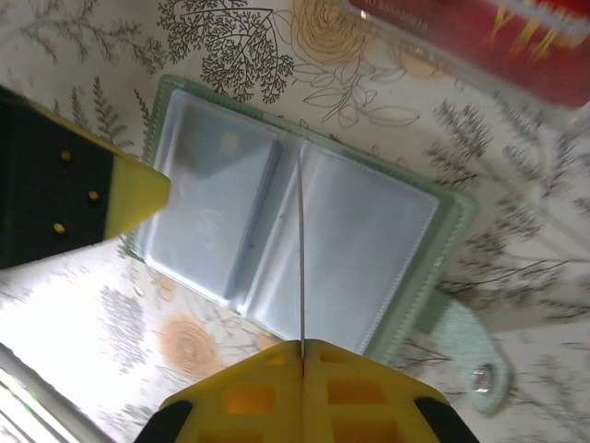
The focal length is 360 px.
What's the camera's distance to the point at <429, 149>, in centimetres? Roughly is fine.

15

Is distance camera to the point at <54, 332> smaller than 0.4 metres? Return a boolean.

true

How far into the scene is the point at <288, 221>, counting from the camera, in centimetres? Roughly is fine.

17

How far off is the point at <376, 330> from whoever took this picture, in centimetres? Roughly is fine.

16

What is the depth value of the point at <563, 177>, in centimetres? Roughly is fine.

13

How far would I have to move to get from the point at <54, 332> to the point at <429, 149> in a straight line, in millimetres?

282

